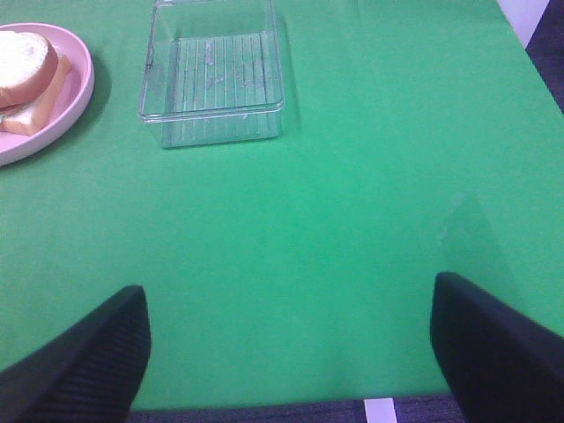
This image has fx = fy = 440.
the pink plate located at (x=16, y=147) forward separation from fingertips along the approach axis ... 0.303 m
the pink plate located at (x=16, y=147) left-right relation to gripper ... Left
